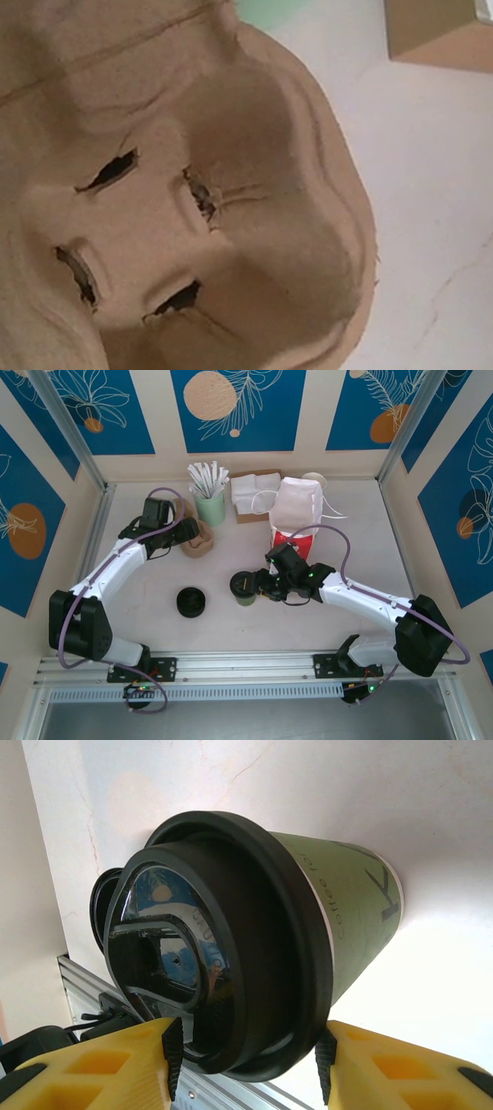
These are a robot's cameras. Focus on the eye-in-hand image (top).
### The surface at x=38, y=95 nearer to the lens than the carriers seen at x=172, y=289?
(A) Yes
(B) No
(A)

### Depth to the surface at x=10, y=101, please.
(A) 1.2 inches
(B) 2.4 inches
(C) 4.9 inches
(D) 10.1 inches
(C)

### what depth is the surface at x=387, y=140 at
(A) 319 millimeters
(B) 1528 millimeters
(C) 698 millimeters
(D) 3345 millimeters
(A)

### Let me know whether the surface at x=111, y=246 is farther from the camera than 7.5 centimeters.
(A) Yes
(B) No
(A)

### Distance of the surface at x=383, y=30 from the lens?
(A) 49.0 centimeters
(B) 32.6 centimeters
(B)

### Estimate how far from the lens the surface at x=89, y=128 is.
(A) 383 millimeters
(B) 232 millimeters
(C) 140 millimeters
(C)

